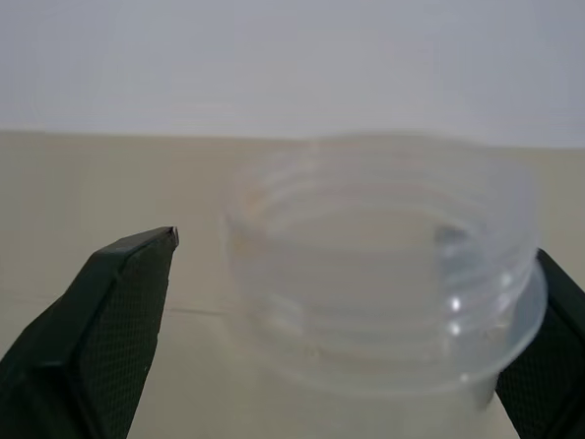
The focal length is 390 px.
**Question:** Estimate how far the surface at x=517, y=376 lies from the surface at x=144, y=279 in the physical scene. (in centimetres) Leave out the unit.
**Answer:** 7.6

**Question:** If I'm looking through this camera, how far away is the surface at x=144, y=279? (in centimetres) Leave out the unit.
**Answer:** 7.8

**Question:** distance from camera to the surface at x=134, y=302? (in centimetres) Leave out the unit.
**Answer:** 7.4

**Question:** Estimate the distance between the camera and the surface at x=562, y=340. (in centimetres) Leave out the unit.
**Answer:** 7.0

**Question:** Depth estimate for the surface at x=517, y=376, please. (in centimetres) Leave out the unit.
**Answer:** 7.6

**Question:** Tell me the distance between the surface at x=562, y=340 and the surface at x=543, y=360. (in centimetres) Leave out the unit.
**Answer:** 0.8

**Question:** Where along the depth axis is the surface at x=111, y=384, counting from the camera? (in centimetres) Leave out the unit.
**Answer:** 6.6

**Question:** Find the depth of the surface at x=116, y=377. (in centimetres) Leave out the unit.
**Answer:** 6.7

